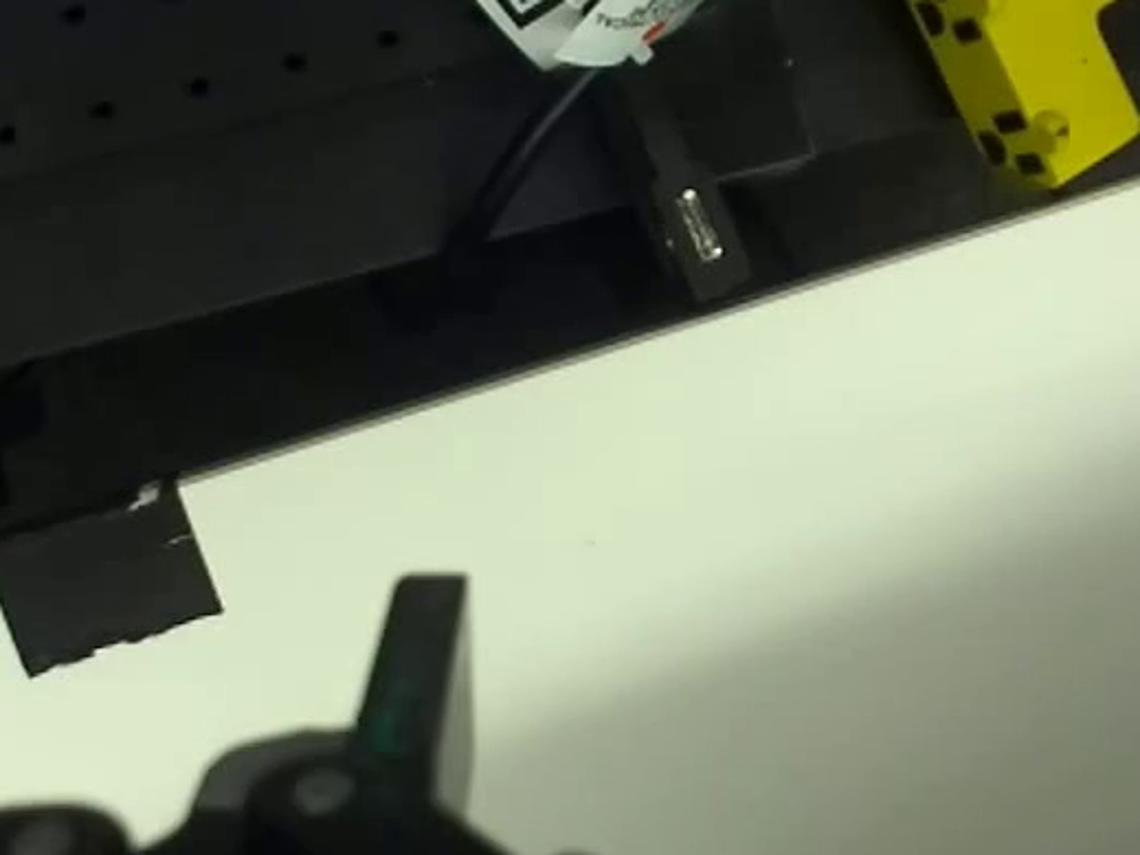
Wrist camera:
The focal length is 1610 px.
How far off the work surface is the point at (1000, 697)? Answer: Its height is 0.0 inches.
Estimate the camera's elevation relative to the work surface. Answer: It's 16.1 inches up.
